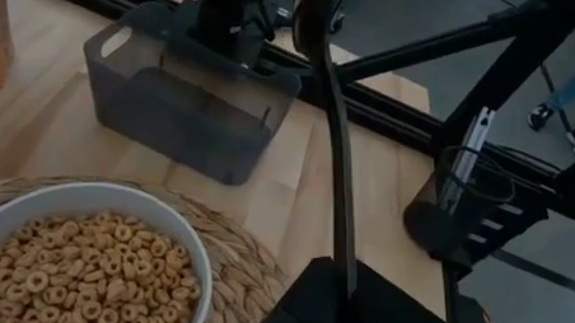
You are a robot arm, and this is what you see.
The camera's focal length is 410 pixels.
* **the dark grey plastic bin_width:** 196 mm
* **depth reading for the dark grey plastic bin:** 512 mm
